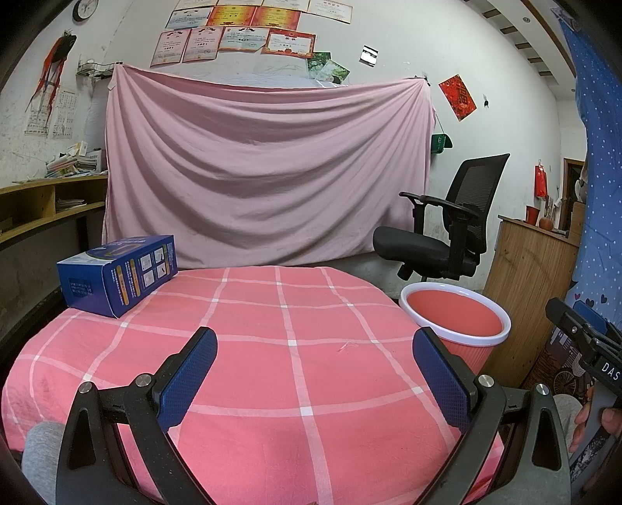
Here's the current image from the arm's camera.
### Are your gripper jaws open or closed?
My gripper jaws are open, with a wide gap between them.

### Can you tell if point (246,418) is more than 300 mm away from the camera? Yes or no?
No

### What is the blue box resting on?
The blue box is resting on the pink checked cloth.

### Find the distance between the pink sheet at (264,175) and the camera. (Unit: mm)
1079 mm

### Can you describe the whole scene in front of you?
I'm looking over a surface covered with a pink checked cloth, with a blue box on its left side and a pink and white bin at its right edge. Behind it, a plain pink sheet hangs against a white wall with certificates above, and a black office chair stands to the right. A blue patterned curtain hangs at the far right, and a hand is holding a black device below it.

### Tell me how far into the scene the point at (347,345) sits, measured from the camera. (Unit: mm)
265 mm

